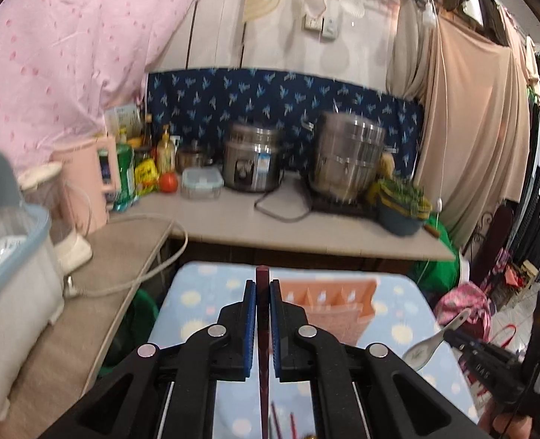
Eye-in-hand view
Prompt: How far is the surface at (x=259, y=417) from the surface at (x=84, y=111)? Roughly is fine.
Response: roughly 96 centimeters

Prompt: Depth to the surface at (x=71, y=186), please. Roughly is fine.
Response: roughly 40 centimeters

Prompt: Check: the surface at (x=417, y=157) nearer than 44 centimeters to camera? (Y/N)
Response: N

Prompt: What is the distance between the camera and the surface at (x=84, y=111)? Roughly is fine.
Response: roughly 53 centimeters

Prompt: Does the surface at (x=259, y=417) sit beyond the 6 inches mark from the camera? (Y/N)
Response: Y

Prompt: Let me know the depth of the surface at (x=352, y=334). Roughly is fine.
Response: roughly 36 centimeters

